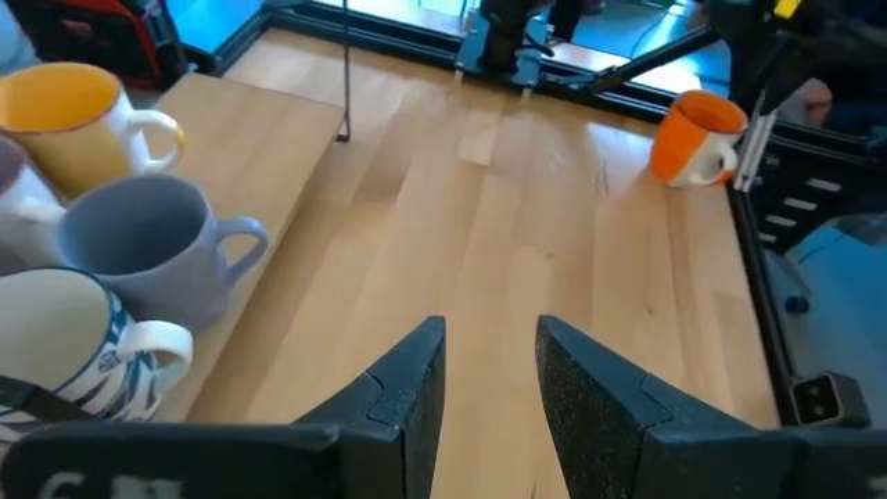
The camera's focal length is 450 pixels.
1. Scanning the photo from top to bottom, do you reach the blue mug at (81, 369) after the lavender mug at (140, 230)?
Yes.
2. If I rotate the picture 90 degrees clockwise, is the gripper below or above the handle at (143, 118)?
Below.
3. If this photo were printed on thin paper and viewed from the front, which side would the handle be on, left or right?
Left.
4. Seen from the wrist camera, if the arm fetches the lavender mug at (140, 230) and brings it back to the gripper's starting point, is the trip back a move to the left?
No.
5. Would an arrow drawn from the gripper pointing away from the yellower mug at (69, 117) aim to the right or left?
Right.
6. First claim: the handle is not nearer the camera than the blue mug at (81, 369). Second claim: the blue mug at (81, 369) is not nearer the camera than the handle. Which is accurate, the first claim or the second claim?
The first claim.
